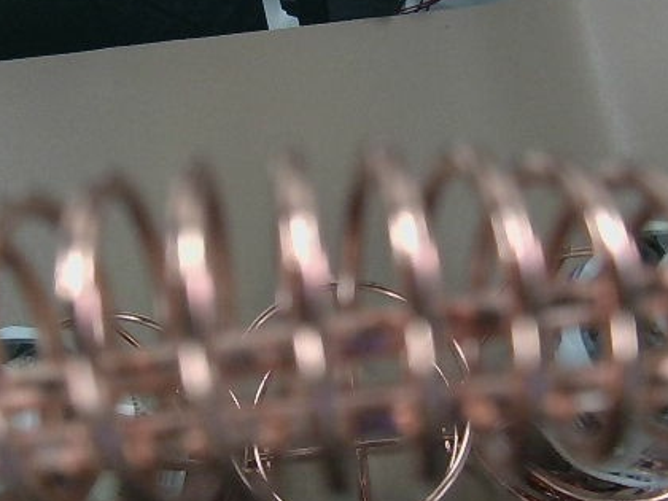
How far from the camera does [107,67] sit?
0.454 metres

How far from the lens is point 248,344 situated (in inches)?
5.47

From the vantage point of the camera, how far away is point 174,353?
0.455ft

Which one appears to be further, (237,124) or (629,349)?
(237,124)

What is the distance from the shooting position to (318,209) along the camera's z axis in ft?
1.331

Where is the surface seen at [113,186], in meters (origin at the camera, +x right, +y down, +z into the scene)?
(-0.125, -0.036, 0.419)

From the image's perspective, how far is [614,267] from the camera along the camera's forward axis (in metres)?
0.156

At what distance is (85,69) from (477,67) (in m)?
0.238

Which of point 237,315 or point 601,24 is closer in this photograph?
point 237,315

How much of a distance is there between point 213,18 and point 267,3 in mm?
86

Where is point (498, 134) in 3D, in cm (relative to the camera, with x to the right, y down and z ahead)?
(9.2, -6.5, 41.7)

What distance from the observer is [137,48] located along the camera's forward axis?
0.458 metres

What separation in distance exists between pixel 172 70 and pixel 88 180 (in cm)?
8.6

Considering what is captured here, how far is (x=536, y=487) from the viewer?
1.066ft

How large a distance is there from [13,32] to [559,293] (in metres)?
0.441

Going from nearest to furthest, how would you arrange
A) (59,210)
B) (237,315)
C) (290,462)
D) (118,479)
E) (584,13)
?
(118,479), (290,462), (237,315), (59,210), (584,13)

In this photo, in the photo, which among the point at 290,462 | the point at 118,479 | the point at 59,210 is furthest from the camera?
the point at 59,210

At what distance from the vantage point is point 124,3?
47.5cm

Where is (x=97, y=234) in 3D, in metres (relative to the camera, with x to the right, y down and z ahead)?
(-0.130, -0.009, 0.406)

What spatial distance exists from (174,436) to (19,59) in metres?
0.452

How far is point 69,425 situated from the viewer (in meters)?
0.135

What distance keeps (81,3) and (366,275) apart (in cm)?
26.1

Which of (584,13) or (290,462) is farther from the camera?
(584,13)
